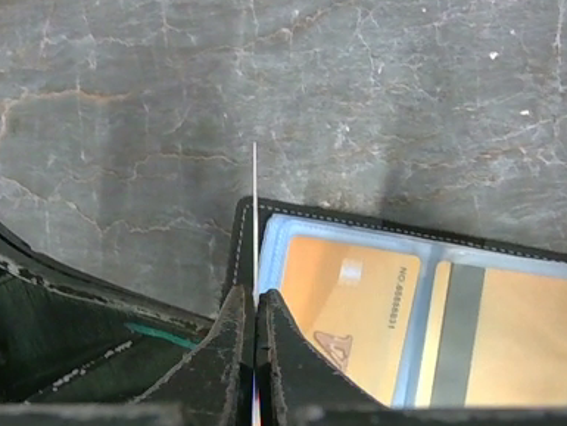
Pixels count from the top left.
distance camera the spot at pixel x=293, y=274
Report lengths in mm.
About 239mm.

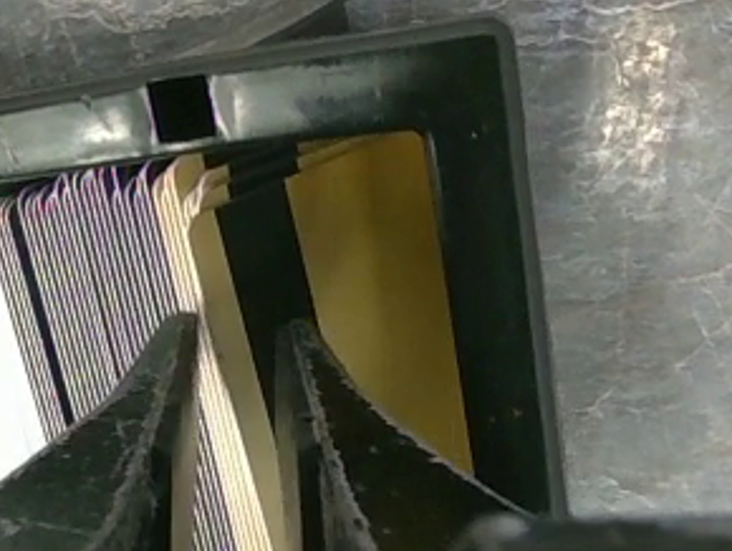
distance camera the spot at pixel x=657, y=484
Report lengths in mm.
About 202mm.

